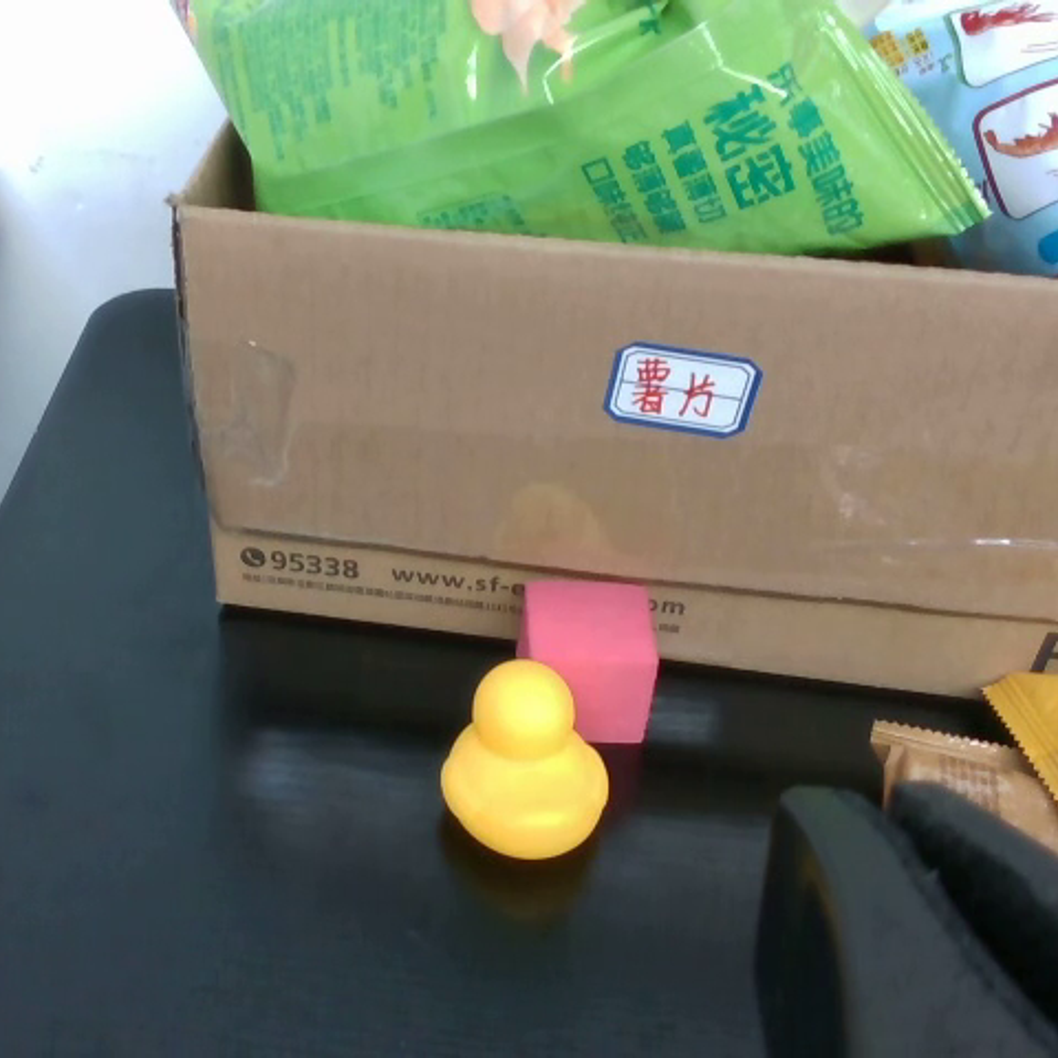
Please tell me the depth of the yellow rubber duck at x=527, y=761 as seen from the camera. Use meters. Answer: That's 0.368 meters.
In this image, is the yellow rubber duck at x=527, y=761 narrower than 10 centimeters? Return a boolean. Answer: True
